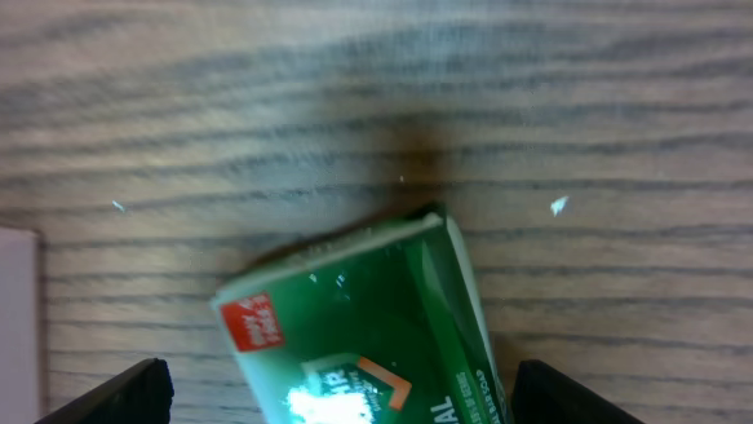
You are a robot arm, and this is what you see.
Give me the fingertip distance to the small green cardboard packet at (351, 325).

approx. 0.020 m

